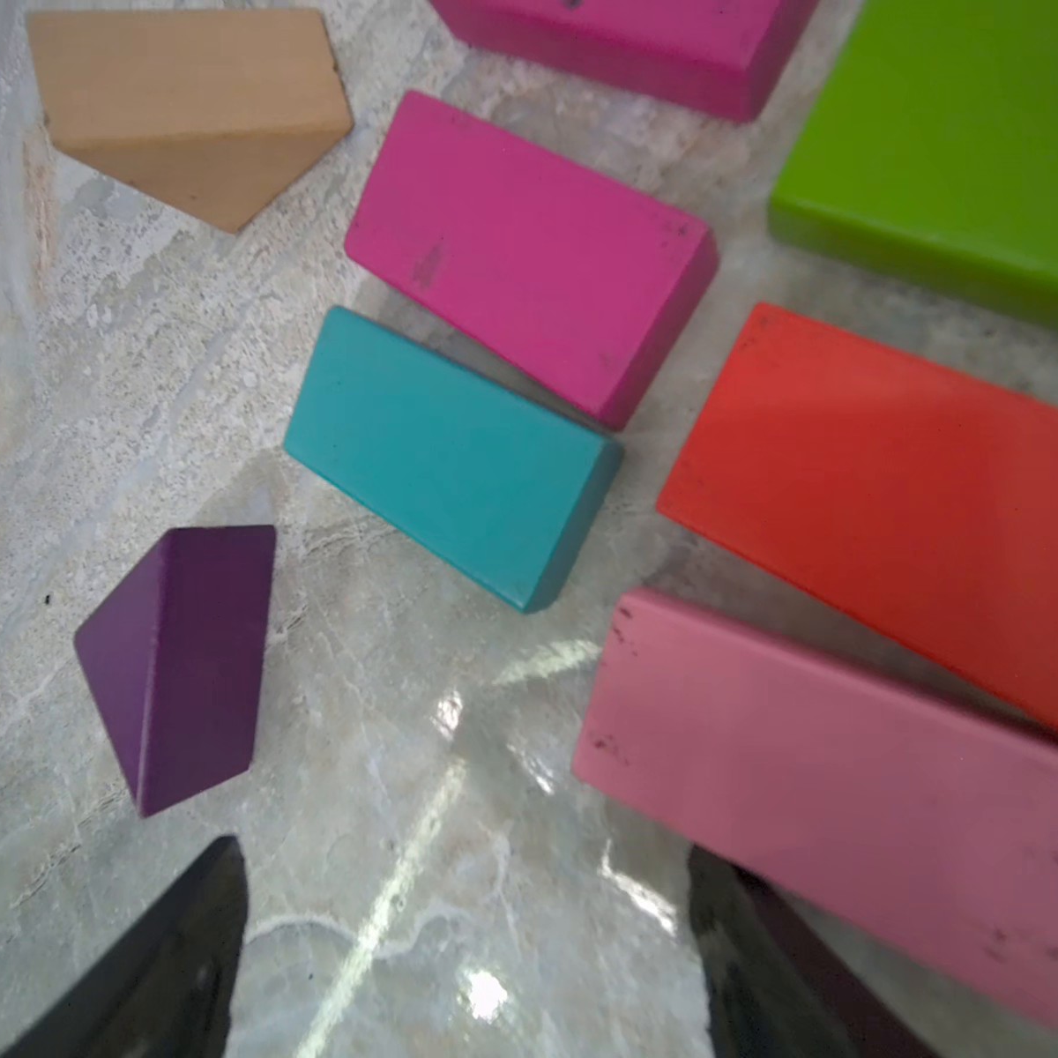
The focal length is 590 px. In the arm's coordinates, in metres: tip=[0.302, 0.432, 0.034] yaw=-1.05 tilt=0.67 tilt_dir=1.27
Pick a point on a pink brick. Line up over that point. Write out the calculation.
Pink brick: at (969, 839)
Where the gripper would land: (530, 815)
Gap right in the picture ≈ 0.063 m
Gap up in the picture ≈ 0.016 m, ignoring height (the point only appears below the landing spot because of the viewpoint)
Picture right, in the arm's axes = (cos(yaw), sin(yaw)) = (cos(-1.05), sin(-1.05)) = (0.498, -0.867)
Picture up, in the arm's axes = (-sin(yaw), cos(yaw)) = (0.867, 0.498)
Move = gap right × picture right + gap up × picture up = 0.063 × (0.498, -0.867) + 0.016 × (0.867, 0.498) = (0.045, -0.047) m
Target = tip + move = (0.302, 0.432) + (0.045, -0.047) = (0.347, 0.385) m
Distance to move = √(0.045² + (-0.047)²) = 0.065 m
Lined up before the move (within 0.02 m)? 0.065 ≥ 0.02, so no
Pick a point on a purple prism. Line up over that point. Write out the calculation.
Purple prism: at (170, 644)
Where the gripper would land: (530, 815)
Gap right in the picture ≈ -0.068 m
Gap up in the picture ≈ 0.028 m
Picture right, in the arm's axes = (cos(yaw), sin(yaw)) = (cos(-1.05), sin(-1.05)) = (0.498, -0.867)
Picture up, in the arm's axes = (-sin(yaw), cos(yaw)) = (0.867, 0.498)
Move = gap right × picture right + gap up × picture up = -0.068 × (0.498, -0.867) + 0.028 × (0.867, 0.498) = (-0.010, 0.073) m
Target = tip + move = (0.302, 0.432) + (-0.010, 0.073) = (0.292, 0.505) m
Distance to move = √((-0.010)² + 0.073²) = 0.074 m
Lined up before the move (within 0.02 m)? 0.074 ≥ 0.02, so no
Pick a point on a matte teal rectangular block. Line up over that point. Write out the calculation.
Matte teal rectangular block: at (481, 472)
Where the gripper would land: (530, 815)
Gap right in the picture ≈ -0.002 m
Gap up in the picture ≈ 0.059 m
Picture right, in the arm's axes = (cos(yaw), sin(yaw)) = (cos(-1.05), sin(-1.05)) = (0.498, -0.867)
Picture up, in the arm's axes = (-sin(yaw), cos(yaw)) = (0.867, 0.498)
Move = gap right × picture right + gap up × picture up = -0.002 × (0.498, -0.867) + 0.059 × (0.867, 0.498) = (0.050, 0.031) m
Target = tip + move = (0.302, 0.432) + (0.050, 0.031) = (0.352, 0.463) m
Distance to move = √(0.050² + 0.031²) = 0.059 m
Lined up before the move (within 0.02 m)? 0.059 ≥ 0.02, so no
